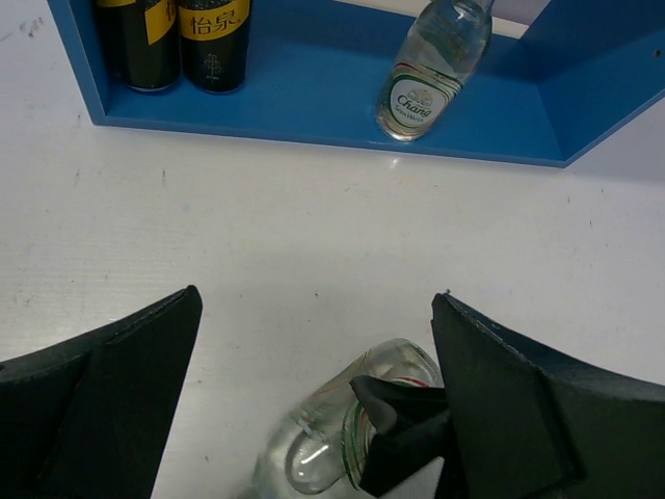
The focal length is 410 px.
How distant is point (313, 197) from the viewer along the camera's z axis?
373 millimetres

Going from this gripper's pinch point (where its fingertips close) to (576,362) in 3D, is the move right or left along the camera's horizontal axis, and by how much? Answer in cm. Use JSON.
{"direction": "right", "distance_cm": 5.8}

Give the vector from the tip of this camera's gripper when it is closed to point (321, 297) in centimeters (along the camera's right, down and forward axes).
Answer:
(-0.2, 2.0, 18.9)

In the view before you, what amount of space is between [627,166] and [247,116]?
490 mm

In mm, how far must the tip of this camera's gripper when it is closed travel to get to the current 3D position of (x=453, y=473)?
105

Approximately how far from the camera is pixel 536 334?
38.7 centimetres

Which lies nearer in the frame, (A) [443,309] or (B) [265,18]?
(A) [443,309]

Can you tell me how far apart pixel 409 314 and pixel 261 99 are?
9.55 inches

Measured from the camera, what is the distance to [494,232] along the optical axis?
0.419m

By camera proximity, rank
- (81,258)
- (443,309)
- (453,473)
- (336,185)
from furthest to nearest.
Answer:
1. (336,185)
2. (81,258)
3. (453,473)
4. (443,309)

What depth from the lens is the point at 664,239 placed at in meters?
0.493

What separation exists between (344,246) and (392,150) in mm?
125

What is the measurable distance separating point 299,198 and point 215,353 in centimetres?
15.3

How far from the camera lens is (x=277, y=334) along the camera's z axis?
12.48 inches

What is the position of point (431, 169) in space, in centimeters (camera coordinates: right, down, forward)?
(10.6, -8.6, 42.6)

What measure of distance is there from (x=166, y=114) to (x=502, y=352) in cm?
34.5

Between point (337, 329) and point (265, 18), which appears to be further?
point (265, 18)

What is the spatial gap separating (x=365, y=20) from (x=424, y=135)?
0.166m

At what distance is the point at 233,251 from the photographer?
1.088ft

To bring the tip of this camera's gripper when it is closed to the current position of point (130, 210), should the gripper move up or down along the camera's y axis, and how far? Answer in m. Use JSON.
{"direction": "up", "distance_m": 0.051}

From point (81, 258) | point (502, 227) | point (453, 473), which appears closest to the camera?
point (453, 473)

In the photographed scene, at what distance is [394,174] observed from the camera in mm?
410

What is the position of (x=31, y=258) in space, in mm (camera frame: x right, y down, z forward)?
(-214, 4, 288)

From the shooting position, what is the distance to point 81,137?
0.331 m

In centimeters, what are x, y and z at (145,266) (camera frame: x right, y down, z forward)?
(-14.0, 1.1, 30.7)

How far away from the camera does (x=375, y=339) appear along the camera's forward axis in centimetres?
33.8

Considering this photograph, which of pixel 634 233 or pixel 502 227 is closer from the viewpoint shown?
pixel 502 227
